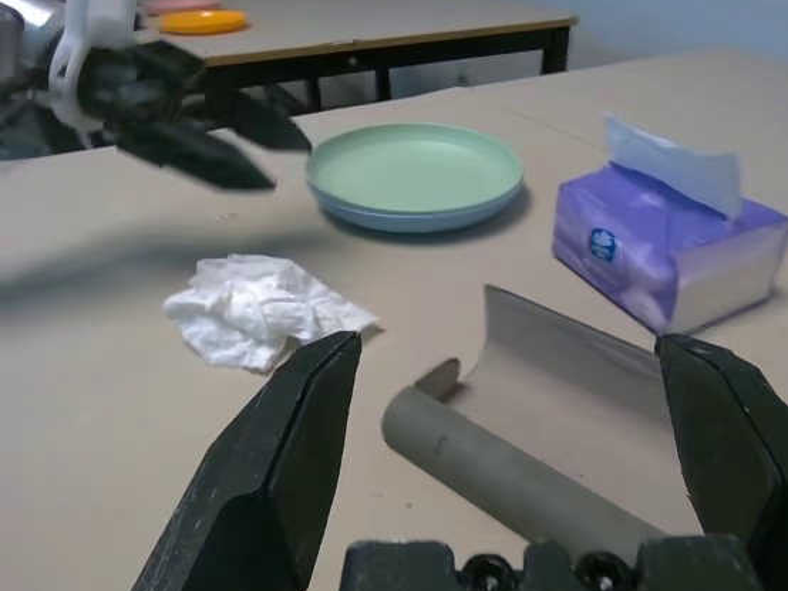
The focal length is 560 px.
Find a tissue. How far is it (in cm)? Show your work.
Pixel: (245, 304)
Edges: (233, 367), (300, 267)
Size in pixels = √((300 - 233)² + (367 - 267)²) = 120 px
Actual size ≈ 7.1 cm
Distance = focal length × actual size / size in pixels = 560 × 7.1 / 120 = 33.1 cm
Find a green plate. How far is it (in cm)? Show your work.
Pixel: (390, 168)
Edges: (307, 169), (521, 169)
Size in pixels = 521 - 307 = 214 px
Actual size ≈ 18.5 cm
Distance = focal length × actual size / size in pixels = 560 × 18.5 / 214 = 48.4 cm
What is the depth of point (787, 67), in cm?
97.8
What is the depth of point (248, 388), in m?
0.30
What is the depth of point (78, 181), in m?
0.52
